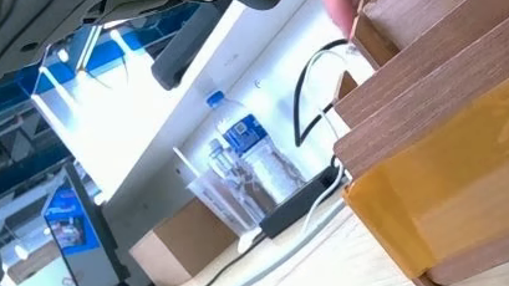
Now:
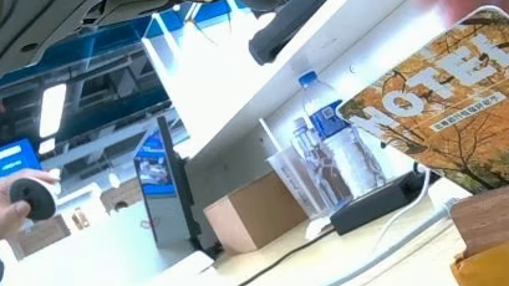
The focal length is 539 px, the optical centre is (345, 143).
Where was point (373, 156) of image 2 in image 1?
[291, 162]
